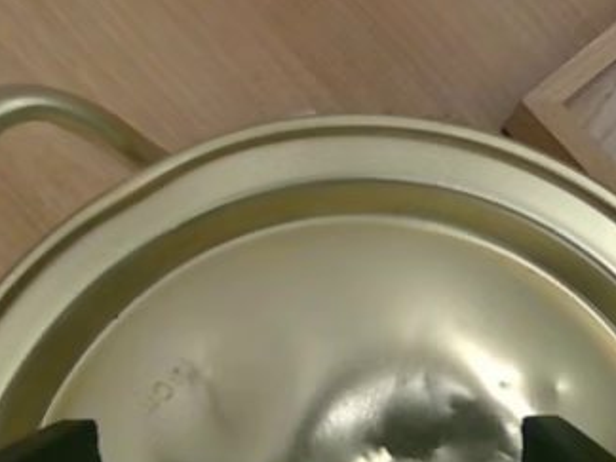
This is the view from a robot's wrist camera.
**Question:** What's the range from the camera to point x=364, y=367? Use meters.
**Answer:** 0.138 m

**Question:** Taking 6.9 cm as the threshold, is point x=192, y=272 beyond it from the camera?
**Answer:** Yes

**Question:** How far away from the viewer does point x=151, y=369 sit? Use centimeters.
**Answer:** 14.3 cm

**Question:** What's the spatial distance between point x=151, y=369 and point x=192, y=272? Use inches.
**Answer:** 0.8 in

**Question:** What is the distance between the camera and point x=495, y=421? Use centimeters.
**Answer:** 13.4 cm

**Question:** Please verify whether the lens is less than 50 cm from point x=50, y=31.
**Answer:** Yes

